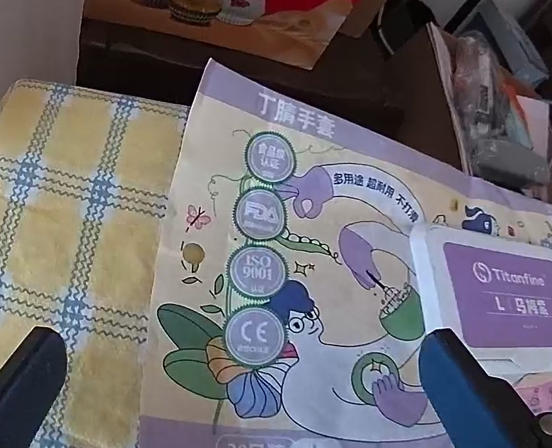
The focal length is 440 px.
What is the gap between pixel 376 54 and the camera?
0.576 m

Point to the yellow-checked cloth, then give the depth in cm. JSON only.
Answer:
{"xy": [77, 248], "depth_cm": 13.4}

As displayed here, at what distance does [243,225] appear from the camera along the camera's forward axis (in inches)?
6.12

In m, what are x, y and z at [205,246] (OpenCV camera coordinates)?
(-0.024, 0.008, 0.148)

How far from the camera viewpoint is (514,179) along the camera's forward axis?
52.1 cm

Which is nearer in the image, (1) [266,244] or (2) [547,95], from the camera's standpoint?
(1) [266,244]

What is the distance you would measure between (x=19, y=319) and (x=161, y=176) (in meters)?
0.074

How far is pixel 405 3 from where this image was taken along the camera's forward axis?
771 mm

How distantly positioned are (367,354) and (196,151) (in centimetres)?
9.5

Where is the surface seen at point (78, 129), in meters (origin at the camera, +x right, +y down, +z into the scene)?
(-0.076, -0.036, 0.153)

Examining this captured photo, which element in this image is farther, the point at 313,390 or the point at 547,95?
the point at 547,95

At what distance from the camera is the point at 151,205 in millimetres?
152

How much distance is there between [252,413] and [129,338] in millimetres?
45

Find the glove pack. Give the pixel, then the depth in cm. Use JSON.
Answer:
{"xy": [359, 290], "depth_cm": 15.5}

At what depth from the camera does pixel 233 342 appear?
0.443 feet

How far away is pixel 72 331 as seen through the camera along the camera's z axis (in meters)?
0.122

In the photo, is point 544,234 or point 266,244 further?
point 544,234

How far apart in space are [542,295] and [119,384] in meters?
0.183

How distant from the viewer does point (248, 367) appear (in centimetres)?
13.3
